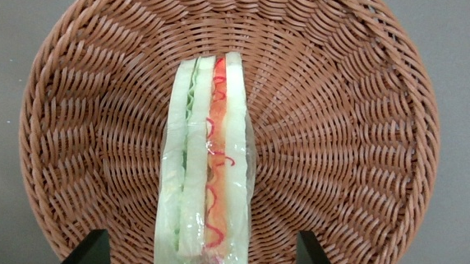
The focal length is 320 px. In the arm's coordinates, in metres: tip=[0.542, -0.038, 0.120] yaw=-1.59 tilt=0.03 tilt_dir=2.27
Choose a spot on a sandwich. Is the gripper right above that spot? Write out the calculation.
Sandwich: at (204, 178)
Where the gripper would land: (205, 235)
Offset right in the picture: about -0.001 m
Offset up in the picture: about 0.025 m
Picture right, in the arm's axes = (cos(yaw), sin(yaw)) = (cos(-1.59), sin(-1.59)) = (-0.019, -1.000)
Picture up, in the arm's axes = (-sin(yaw), cos(yaw)) = (1.000, -0.019)
Move = offset right * picture right + offset up * picture up = -0.001 * (-0.019, -1.000) + 0.025 * (1.000, -0.019) = (0.025, 0.001) m
Goal = tip + move = (0.542, -0.038) + (0.025, 0.001) = (0.567, -0.037) m
Distance to move = sqrt(0.025^2 + 0.001^2) = 0.025 m
Lined up (within 0.02 m)? 0.025 >= 0.02, so no
